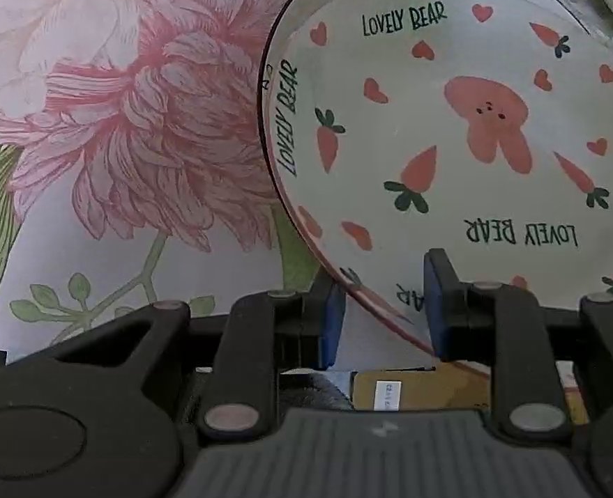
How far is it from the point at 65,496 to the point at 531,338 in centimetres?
7.3

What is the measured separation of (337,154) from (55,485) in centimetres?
14.3

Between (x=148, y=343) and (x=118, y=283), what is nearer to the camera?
(x=148, y=343)

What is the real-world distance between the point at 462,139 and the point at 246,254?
10.2cm

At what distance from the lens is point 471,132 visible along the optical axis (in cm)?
19.9

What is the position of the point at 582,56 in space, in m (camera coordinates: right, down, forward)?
(0.129, -0.087, 0.207)

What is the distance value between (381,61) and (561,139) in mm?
86

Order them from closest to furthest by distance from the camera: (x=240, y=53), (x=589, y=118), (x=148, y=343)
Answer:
(x=148, y=343), (x=589, y=118), (x=240, y=53)

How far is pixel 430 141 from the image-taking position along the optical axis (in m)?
0.193

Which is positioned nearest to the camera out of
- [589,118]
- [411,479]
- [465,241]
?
[411,479]

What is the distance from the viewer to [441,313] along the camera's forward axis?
0.105 m

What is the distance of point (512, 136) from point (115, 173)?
0.563ft

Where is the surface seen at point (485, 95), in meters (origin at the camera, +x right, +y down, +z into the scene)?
(0.076, -0.064, 0.205)

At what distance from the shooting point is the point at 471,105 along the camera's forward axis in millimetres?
203

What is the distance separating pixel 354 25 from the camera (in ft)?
0.632

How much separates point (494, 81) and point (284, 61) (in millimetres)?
96

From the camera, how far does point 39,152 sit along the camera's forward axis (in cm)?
21.1

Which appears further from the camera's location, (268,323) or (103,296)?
(103,296)

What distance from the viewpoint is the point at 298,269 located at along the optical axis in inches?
8.93

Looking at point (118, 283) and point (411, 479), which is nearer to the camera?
point (411, 479)

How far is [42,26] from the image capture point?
0.218 metres

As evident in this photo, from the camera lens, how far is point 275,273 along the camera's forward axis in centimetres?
22.5

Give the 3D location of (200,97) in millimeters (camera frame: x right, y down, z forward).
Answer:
(-50, -68, 230)
